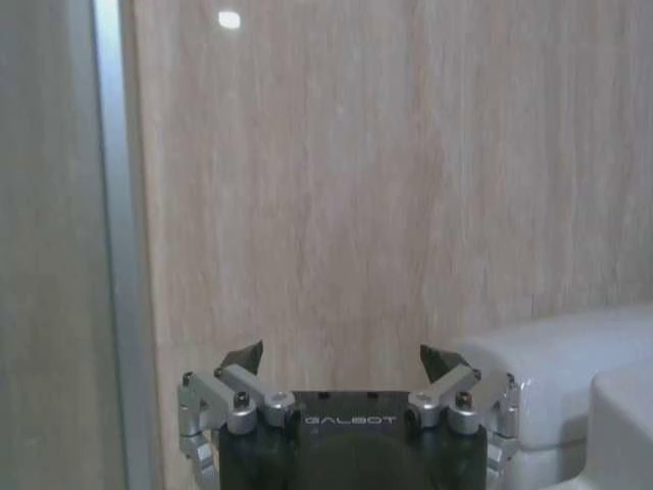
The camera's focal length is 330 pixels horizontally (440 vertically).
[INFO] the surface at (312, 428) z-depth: 12.8 cm.
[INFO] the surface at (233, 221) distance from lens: 42.8 cm.
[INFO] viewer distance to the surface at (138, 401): 37.7 cm.
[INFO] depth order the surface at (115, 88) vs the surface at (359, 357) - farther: The surface at (359, 357).
